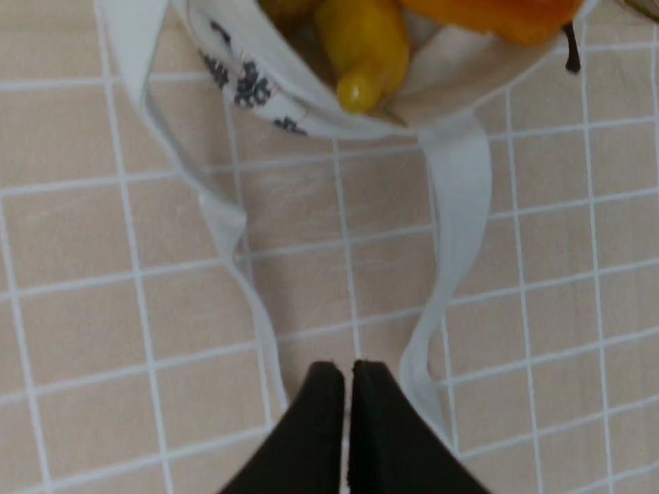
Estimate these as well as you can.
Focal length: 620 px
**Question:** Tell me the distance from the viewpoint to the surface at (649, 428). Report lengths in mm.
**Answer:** 361 millimetres

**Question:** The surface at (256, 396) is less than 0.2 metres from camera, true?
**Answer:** nope

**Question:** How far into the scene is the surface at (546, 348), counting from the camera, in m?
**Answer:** 0.337 metres

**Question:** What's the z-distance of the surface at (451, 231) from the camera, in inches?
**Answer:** 9.1 inches

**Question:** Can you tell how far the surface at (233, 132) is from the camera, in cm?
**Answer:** 28.1 centimetres

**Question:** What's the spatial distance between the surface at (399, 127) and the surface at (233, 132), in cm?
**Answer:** 9.1 centimetres

